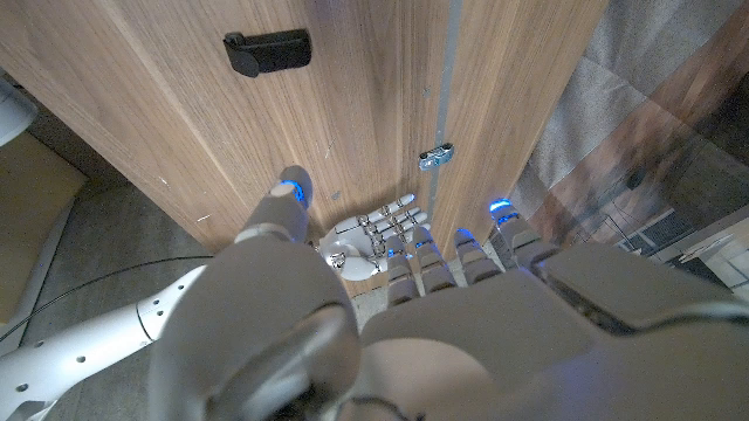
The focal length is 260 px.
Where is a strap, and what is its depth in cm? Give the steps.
Pixel: (268, 52)
Edges: (228, 55), (312, 51)
Size in pixels = √((312 - 228)² + (55 - 51)²) = 84 px
True size ≈ 8.7 cm
Distance = focal length · true size / size in pixels = 260 · 8.7 / 84 = 26.9 cm
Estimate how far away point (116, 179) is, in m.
1.16
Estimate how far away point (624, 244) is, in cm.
49.0
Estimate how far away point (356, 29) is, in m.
0.31
